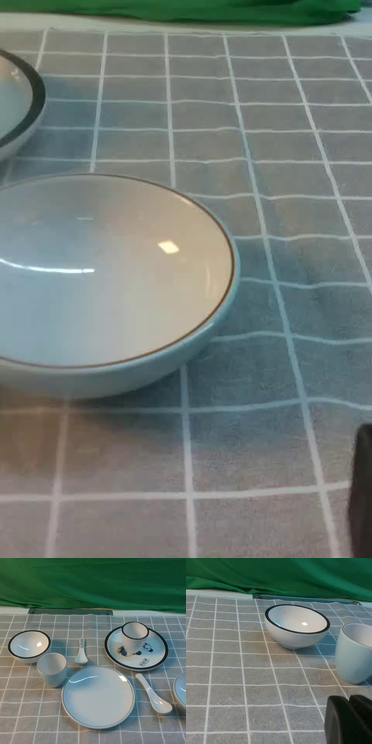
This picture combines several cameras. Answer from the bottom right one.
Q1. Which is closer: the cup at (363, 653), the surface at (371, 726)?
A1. The surface at (371, 726)

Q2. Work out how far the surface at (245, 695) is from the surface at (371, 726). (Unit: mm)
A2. 234 mm

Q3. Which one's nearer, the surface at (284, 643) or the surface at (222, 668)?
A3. The surface at (222, 668)

